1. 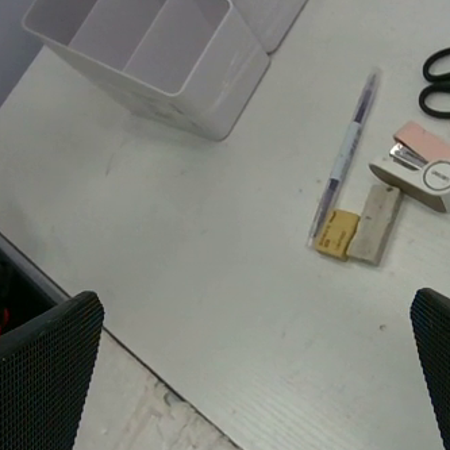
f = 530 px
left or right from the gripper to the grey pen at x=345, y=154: right
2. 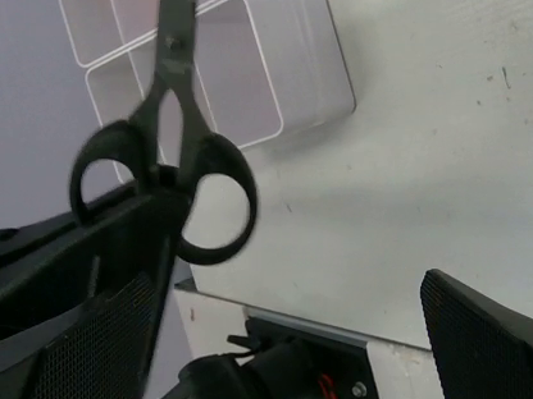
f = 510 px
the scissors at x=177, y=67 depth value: 0.16 m
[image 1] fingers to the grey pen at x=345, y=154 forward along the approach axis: 0.21 m
